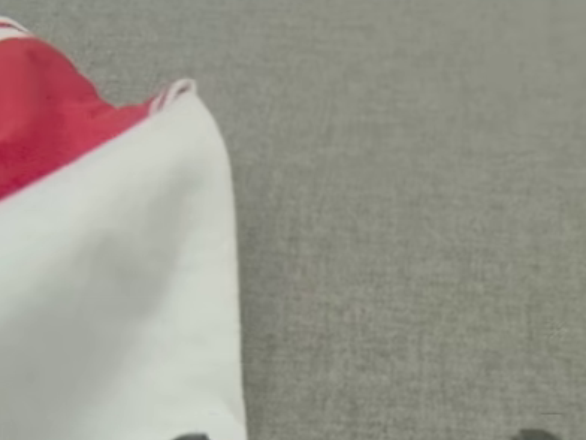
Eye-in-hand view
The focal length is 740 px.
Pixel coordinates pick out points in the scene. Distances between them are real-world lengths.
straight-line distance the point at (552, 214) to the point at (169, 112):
9cm
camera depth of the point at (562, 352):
15cm
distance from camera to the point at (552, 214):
18cm
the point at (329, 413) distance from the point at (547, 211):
8cm
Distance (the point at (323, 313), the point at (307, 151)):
6cm
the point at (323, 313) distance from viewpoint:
16cm
